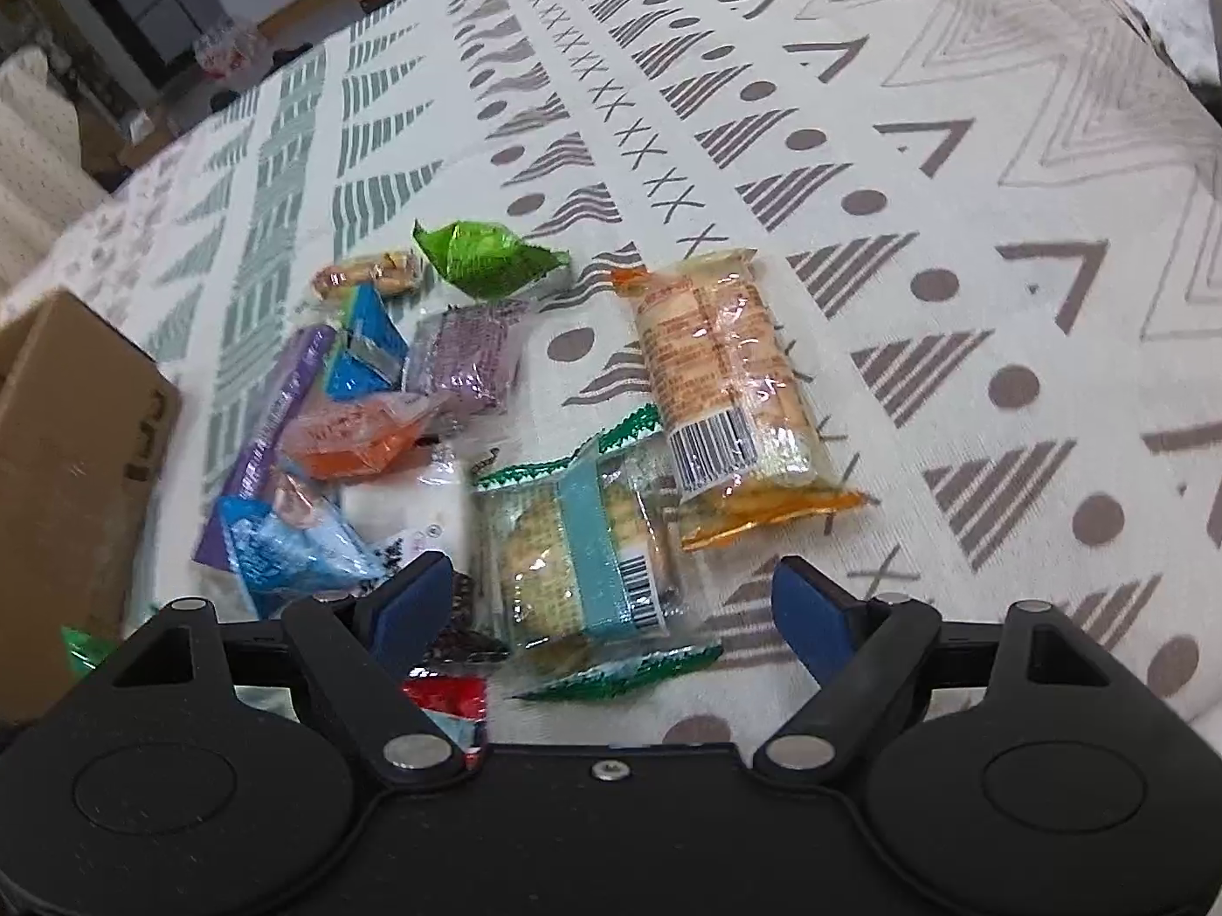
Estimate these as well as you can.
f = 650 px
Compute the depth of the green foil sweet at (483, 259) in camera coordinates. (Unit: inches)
9.0 inches
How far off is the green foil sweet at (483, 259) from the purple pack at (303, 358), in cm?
8.1 centimeters
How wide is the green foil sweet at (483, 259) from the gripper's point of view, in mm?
28 millimeters
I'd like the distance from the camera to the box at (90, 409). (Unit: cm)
23.0 centimeters
